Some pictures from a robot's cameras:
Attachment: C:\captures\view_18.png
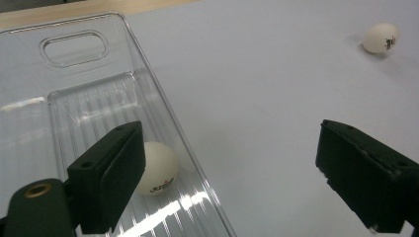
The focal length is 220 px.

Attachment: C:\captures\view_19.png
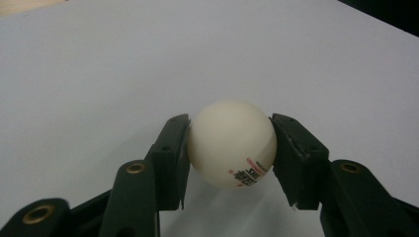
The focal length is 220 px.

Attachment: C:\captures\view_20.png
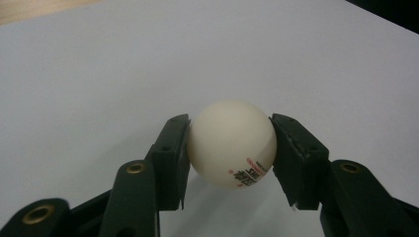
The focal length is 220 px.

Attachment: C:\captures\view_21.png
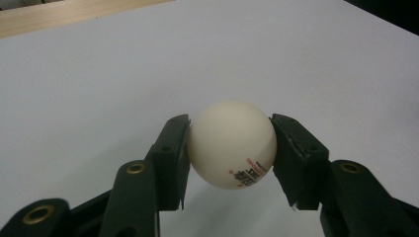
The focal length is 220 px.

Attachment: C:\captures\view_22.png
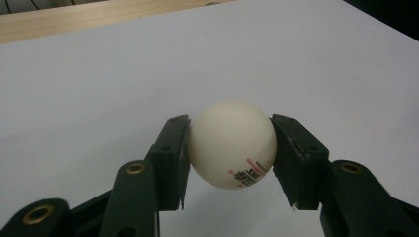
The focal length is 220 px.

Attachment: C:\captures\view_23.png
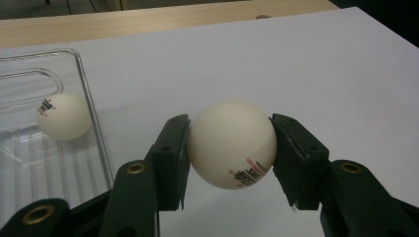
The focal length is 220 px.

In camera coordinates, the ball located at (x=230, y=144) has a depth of 6.9 cm.
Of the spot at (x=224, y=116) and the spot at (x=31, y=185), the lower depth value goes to the spot at (x=224, y=116).
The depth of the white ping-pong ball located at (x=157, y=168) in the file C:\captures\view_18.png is 15.5 cm.
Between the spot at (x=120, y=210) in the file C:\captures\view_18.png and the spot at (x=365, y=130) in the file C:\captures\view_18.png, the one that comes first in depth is the spot at (x=120, y=210) in the file C:\captures\view_18.png.
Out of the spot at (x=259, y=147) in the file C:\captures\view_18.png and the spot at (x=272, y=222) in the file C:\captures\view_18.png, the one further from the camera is the spot at (x=259, y=147) in the file C:\captures\view_18.png.
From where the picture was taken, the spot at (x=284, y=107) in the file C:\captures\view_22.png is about 22.8 cm away.
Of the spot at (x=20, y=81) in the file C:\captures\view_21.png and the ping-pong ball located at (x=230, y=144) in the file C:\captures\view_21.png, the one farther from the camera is the spot at (x=20, y=81) in the file C:\captures\view_21.png.
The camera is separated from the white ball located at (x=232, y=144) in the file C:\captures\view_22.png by 6.9 cm.
